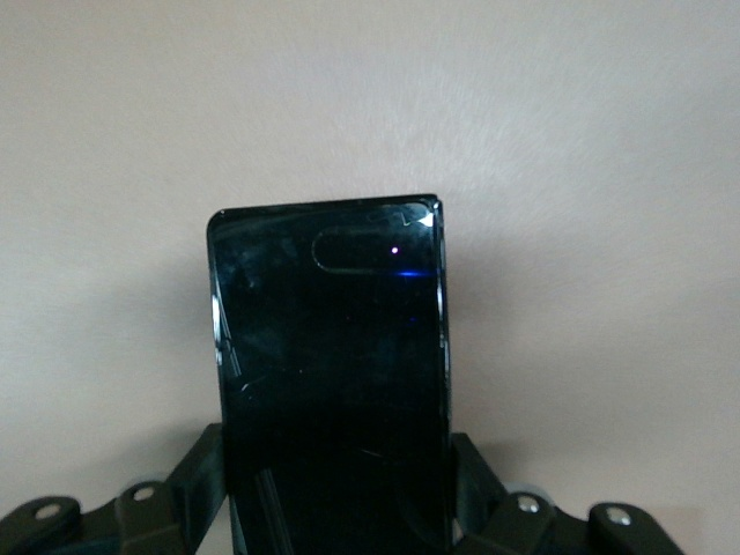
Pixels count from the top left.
Check whether the distance from the camera to the long black slab phone seen at (330, 348) exceeds 32 cm. Answer yes or no. No
What depth would a depth sensor at the camera report for the point at (560, 110)? I need it in cm. 14.9 cm
How far is the point at (61, 141) located from the long black slab phone seen at (330, 348)? I need it in cm. 12.5 cm
Estimate the distance from the camera to the point at (384, 17). I need it in cm. 14.9 cm
Does the point at (169, 537) or the point at (409, 135) sit farther from the camera? The point at (409, 135)
depth of the point at (592, 246)
I need it in cm. 15.3 cm
